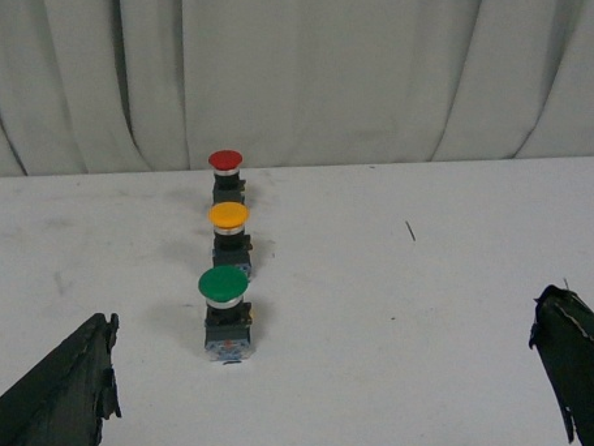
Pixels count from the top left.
The range from the camera to pixel [473, 282] is 524 millimetres.
From the viewpoint of this photo, the upright yellow button at [229, 218] is 472 millimetres away.
Pixel [433, 312] has a depth from the camera of 488 millimetres.
distance from the upright yellow button at [229, 218] to pixel [473, 282] is roughly 248 millimetres
The range from the camera to pixel [306, 205] is 637 millimetres.
